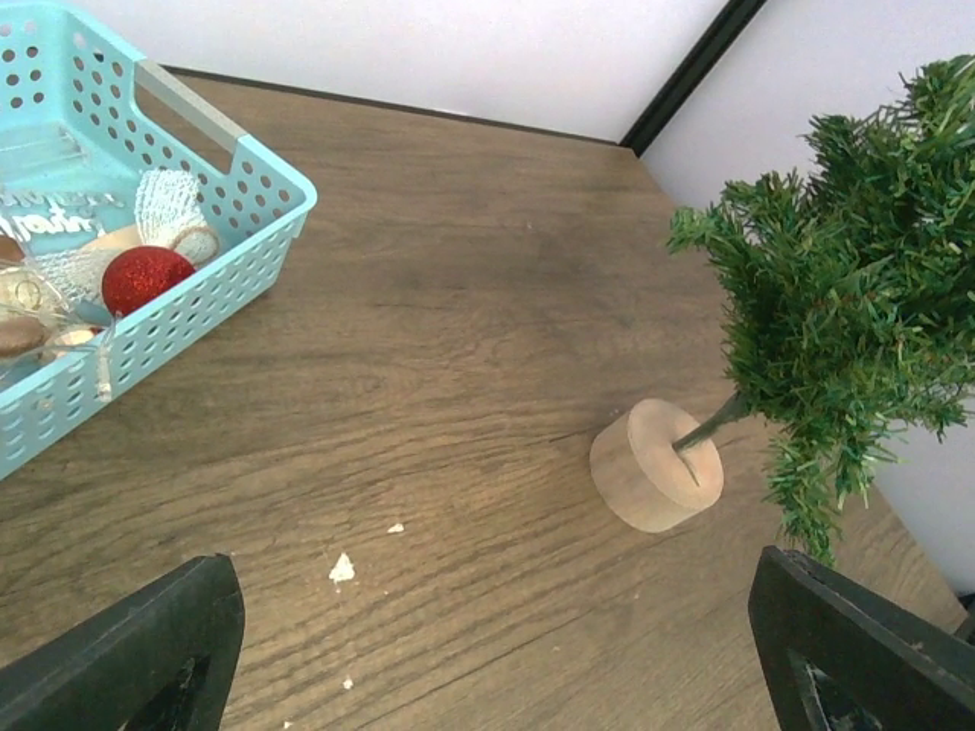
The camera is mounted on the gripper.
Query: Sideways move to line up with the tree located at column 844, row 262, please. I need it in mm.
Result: I'd say 167 mm right.
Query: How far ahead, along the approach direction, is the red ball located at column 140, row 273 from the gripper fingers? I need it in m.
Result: It's 0.233 m.
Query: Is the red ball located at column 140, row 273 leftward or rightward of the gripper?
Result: Easy: left.
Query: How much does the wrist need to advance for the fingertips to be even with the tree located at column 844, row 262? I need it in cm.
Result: Around 20.7 cm forward.
